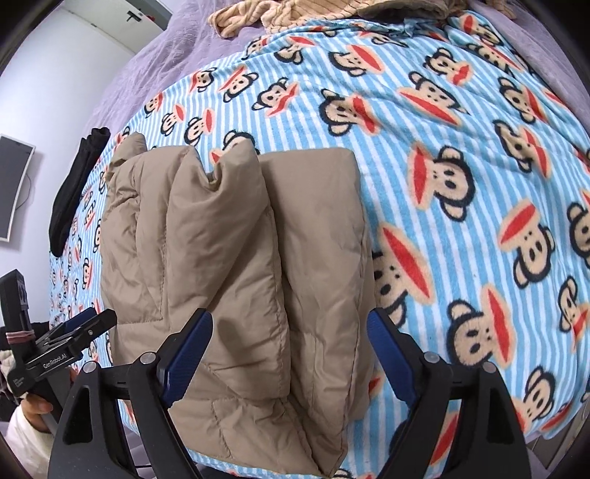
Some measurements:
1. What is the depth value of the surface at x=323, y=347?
0.127 m.
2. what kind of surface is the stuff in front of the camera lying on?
it's on a bed covered with a blue and white striped sheet with a cartoon monkey print.
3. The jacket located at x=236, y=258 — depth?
0.131 m.
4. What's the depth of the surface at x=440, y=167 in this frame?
0.168 m.
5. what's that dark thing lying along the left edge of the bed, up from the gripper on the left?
it's a piece of black fabric, maybe a folded garment.
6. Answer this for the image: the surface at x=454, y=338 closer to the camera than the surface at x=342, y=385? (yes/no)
No.
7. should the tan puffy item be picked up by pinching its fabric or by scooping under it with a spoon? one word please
pinching
